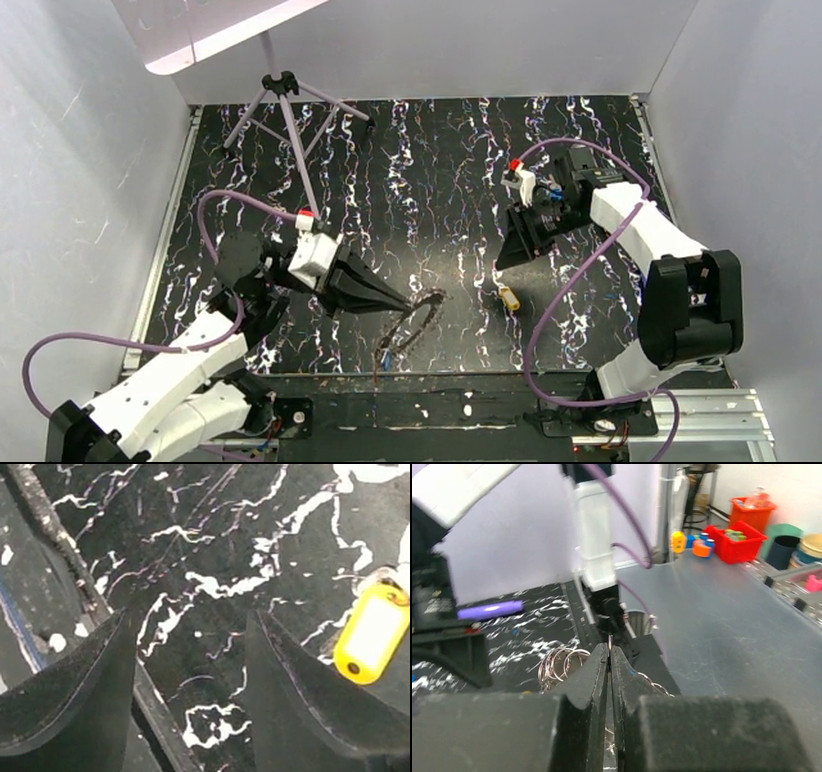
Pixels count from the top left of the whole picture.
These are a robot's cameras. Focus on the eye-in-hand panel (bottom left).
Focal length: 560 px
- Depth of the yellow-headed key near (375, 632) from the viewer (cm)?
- Approximately 23.6 centimeters.
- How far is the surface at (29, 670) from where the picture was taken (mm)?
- Approximately 419 millimeters.
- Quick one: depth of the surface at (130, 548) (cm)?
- Approximately 31.9 centimeters.
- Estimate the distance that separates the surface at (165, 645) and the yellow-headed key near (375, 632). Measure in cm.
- Approximately 12.9 centimeters.
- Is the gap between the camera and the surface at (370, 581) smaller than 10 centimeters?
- No.
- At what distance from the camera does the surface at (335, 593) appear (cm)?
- Approximately 24.7 centimeters.
